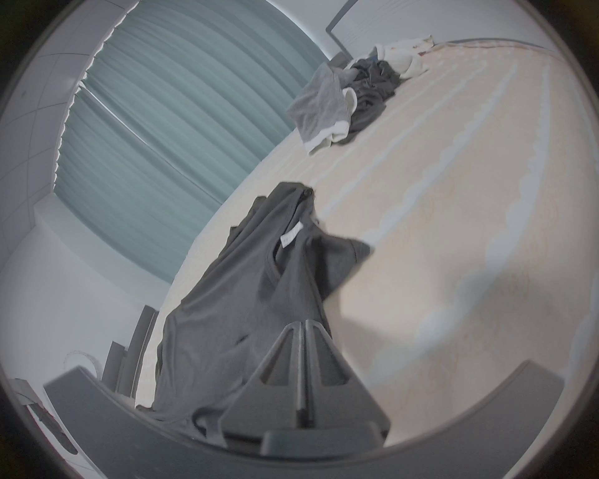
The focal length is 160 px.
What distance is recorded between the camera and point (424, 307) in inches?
2.75

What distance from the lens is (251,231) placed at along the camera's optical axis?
0.258 m

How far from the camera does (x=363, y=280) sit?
10.6 centimetres

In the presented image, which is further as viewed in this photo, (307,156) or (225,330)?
(307,156)

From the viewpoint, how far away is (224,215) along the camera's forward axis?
2.413 ft

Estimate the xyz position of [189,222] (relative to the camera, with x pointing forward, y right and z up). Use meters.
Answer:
(1.607, -1.224, 0.194)

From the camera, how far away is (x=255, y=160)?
140.0cm

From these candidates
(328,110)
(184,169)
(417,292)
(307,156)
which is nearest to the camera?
(417,292)

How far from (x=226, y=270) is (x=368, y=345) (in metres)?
0.256

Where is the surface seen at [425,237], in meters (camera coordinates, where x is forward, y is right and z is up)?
(0.089, 0.083, 0.002)

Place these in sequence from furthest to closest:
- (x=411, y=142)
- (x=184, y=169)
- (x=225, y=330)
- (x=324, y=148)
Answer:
(x=184, y=169) → (x=324, y=148) → (x=225, y=330) → (x=411, y=142)

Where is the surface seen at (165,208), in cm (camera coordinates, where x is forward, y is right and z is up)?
(144.6, -145.3, 33.9)

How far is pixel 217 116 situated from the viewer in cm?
109.6

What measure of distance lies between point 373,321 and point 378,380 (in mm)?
33

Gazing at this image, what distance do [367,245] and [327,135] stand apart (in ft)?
0.822

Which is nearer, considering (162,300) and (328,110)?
(328,110)

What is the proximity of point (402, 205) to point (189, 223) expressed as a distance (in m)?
1.998

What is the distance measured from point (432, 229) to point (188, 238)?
215.6cm

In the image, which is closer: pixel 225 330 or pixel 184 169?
pixel 225 330

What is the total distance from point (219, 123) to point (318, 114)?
134.9 centimetres

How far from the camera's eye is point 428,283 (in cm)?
7.5

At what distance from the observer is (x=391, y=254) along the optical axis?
0.101 metres

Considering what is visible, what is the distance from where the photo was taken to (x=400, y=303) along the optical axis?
8.1 cm
